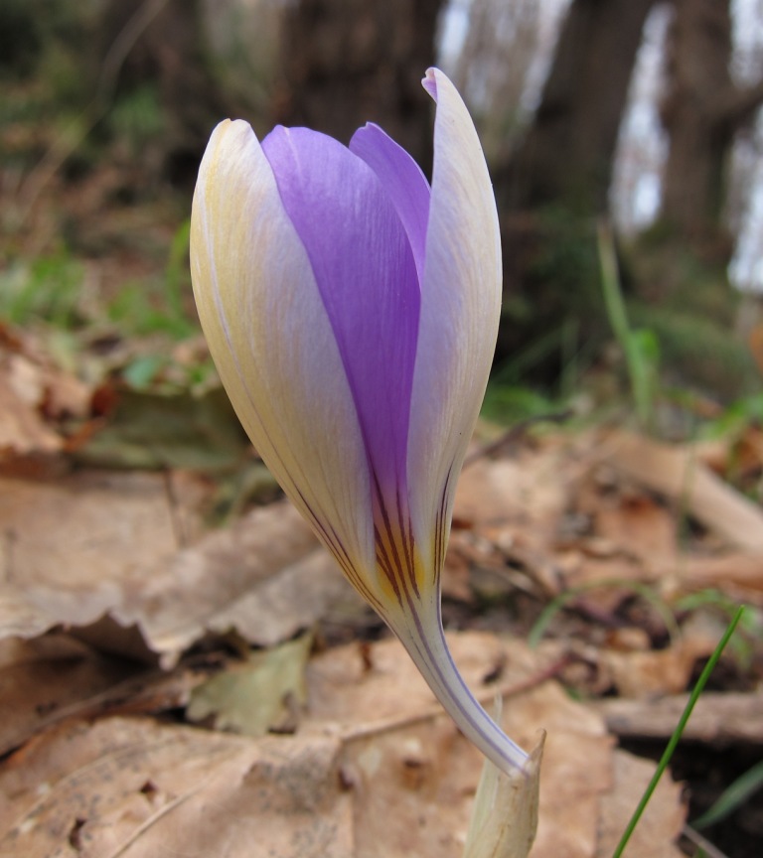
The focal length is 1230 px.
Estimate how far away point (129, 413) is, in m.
0.18
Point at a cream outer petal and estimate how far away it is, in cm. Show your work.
Location: (452, 315)
Endpoints: (428, 565), (452, 84)
Apparent span = √((452 − 428)² + (565 − 84)²) = 482 px
Actual span ≈ 3.4 cm
Distance = focal length × actual span ÷ apparent span = 1230 × 3.4 ÷ 482 = 8.7 cm
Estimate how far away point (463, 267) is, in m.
0.09
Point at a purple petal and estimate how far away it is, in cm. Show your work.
Location: (358, 285)
Endpoints: (316, 133), (405, 494)
Apparent span = √((405 − 316)² + (494 − 133)²) = 372 px
Actual span ≈ 2.6 cm
Distance = focal length × actual span ÷ apparent span = 1230 × 2.6 ÷ 372 = 8.6 cm
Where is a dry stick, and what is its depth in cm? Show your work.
Location: (516, 434)
Endpoints: (464, 461), (570, 408)
Apparent span = √((570 − 464)² + (461 − 408)²) = 119 px
Actual span ≈ 1.7 cm
Distance = focal length × actual span ÷ apparent span = 1230 × 1.7 ÷ 119 = 17.6 cm
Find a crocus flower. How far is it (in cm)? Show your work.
Location: (360, 347)
Endpoints: (315, 133), (504, 769)
Apparent span = √((504 − 315)² + (769 − 133)²) = 663 px
Actual span ≈ 4.7 cm
Distance = focal length × actual span ÷ apparent span = 1230 × 4.7 ÷ 663 = 8.7 cm
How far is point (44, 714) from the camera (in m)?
0.12
